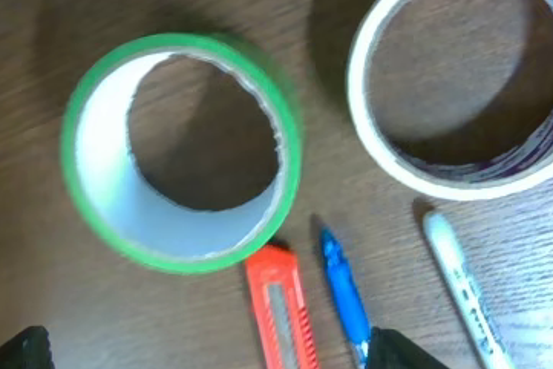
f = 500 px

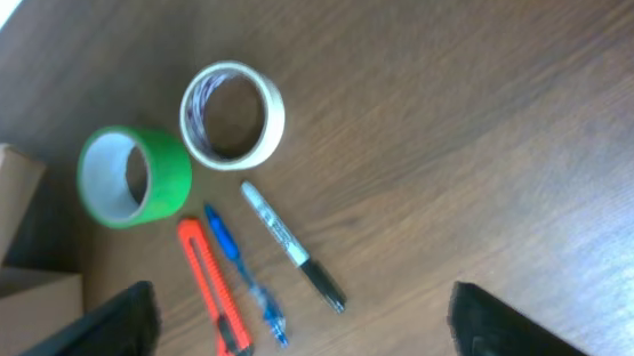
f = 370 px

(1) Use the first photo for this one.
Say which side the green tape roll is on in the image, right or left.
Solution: left
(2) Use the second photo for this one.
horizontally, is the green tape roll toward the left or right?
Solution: left
